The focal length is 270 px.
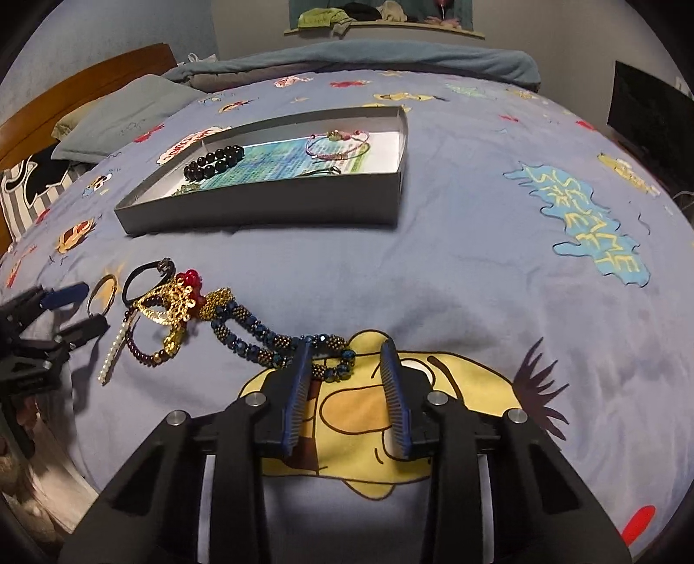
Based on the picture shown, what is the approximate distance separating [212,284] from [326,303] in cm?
7.5

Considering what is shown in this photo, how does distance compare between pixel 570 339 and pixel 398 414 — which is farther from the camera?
pixel 570 339

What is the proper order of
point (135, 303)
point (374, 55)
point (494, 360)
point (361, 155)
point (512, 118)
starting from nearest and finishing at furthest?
1. point (494, 360)
2. point (135, 303)
3. point (361, 155)
4. point (512, 118)
5. point (374, 55)

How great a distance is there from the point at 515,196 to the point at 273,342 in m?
0.211

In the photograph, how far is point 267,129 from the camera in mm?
302

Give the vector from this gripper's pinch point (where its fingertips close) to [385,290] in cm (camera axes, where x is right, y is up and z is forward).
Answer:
(2.0, 3.3, 0.3)

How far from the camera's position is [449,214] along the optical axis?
0.547 feet

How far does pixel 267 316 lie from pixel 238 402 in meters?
0.067

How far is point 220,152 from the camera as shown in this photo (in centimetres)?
31.3

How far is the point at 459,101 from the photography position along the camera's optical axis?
0.417 m

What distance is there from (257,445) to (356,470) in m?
0.055

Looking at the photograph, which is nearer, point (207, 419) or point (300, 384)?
point (207, 419)

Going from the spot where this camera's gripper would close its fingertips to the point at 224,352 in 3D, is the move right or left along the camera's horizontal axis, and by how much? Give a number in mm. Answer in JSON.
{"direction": "left", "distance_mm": 63}

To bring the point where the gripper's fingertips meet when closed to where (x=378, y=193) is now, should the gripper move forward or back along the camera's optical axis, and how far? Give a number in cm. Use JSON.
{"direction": "forward", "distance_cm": 1.9}

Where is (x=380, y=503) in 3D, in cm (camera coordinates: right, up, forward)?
(1.5, -9.0, 8.1)

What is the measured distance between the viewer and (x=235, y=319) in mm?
134

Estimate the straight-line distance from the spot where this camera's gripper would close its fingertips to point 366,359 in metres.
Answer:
0.014

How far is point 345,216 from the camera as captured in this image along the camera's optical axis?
0.542 ft

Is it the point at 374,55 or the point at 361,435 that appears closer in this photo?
the point at 361,435

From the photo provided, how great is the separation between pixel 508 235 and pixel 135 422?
259 mm

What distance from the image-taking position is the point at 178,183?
0.950 feet

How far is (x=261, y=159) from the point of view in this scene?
0.915 feet

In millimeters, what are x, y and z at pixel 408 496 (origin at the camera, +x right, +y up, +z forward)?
(27, -87, 82)

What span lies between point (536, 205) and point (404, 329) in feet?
0.537

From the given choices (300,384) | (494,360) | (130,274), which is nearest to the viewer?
(300,384)

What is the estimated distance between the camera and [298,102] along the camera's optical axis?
1.628 ft

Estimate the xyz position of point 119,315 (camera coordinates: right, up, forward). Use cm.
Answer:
(-17.5, -2.4, 15.4)
